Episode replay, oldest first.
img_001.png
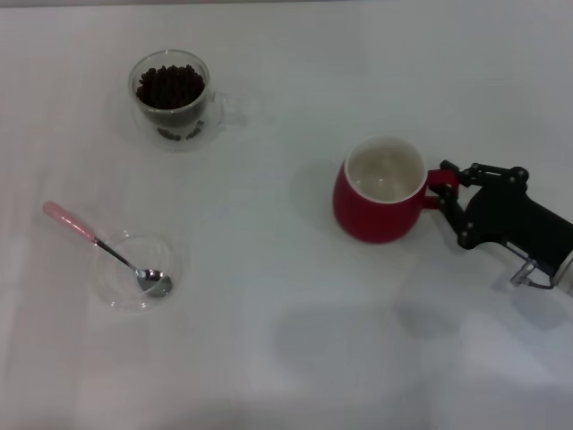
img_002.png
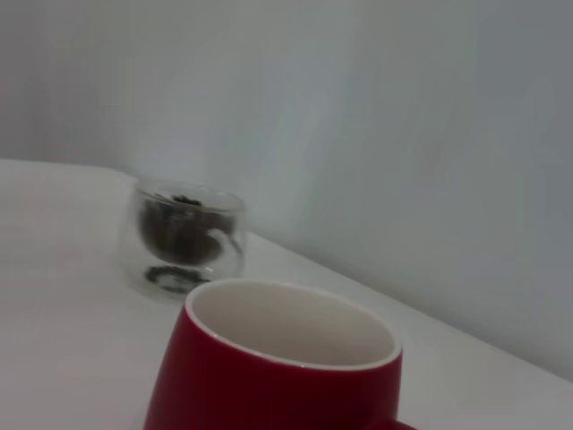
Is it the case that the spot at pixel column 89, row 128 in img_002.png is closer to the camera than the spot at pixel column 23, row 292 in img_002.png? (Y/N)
N
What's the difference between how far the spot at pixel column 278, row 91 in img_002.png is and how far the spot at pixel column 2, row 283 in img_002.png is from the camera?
20.8 cm
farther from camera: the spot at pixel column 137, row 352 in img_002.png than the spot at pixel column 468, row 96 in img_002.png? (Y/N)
N
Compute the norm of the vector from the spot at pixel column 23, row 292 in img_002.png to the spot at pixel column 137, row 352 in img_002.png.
10.6 cm
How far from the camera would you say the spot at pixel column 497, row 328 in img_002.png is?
49.2 cm
